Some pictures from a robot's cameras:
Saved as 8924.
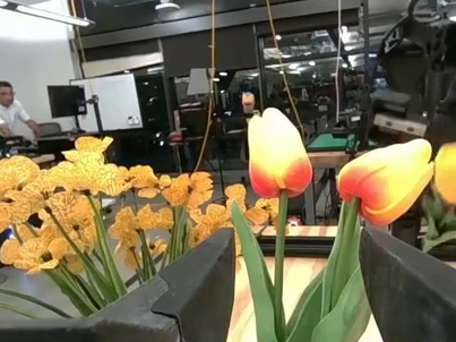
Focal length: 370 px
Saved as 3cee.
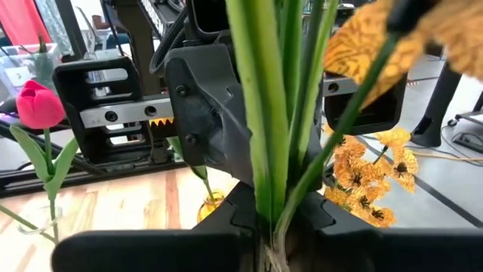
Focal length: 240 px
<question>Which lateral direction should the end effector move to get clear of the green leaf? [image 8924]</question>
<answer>left</answer>
